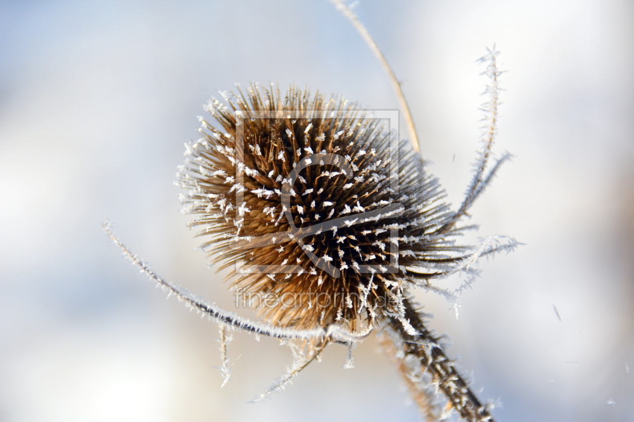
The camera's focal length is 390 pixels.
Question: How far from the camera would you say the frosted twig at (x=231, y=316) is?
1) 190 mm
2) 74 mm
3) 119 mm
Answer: 2

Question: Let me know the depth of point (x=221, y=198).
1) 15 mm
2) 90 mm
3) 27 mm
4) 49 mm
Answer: 2

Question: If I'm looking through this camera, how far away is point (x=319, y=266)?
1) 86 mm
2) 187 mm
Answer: 1

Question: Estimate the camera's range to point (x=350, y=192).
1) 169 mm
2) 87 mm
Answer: 2

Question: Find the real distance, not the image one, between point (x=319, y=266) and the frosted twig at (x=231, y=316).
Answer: 22 mm.

